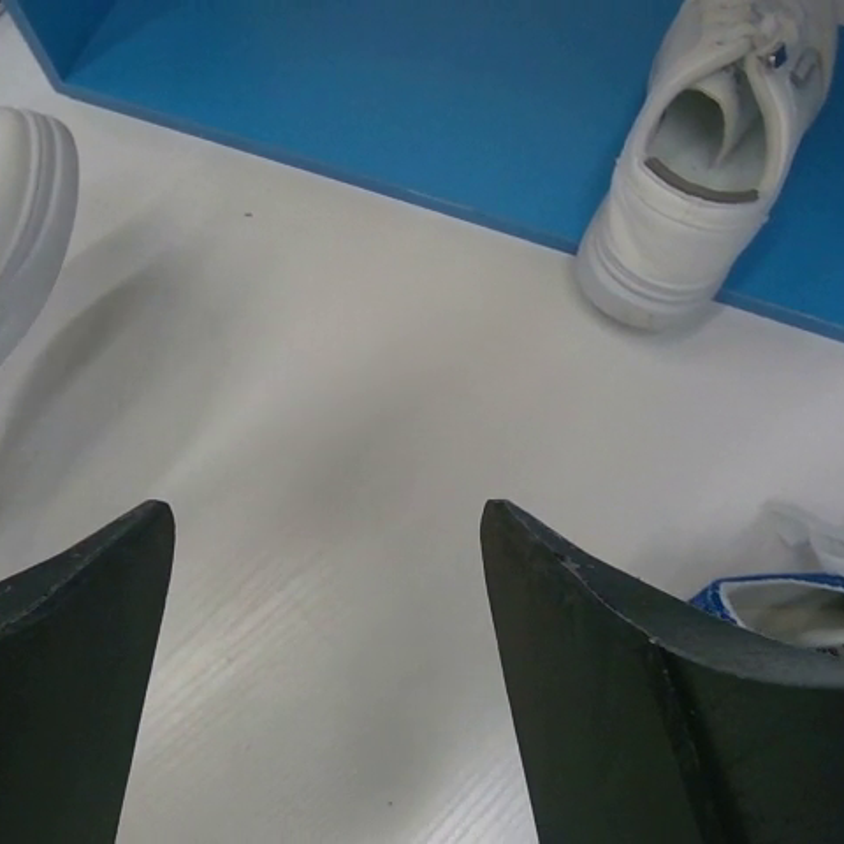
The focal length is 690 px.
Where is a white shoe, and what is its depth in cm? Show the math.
Location: (742, 71)
Edge pixels: (636, 123), (784, 184)
Span in pixels = sqrt((784 - 636)^2 + (184 - 123)^2) = 160 px
Real span: about 6.8 cm
Depth = focal length * real span / span in pixels = 690 * 6.8 / 160 = 29.3 cm
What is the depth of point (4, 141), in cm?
26.3
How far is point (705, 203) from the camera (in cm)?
28.0
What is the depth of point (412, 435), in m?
0.352
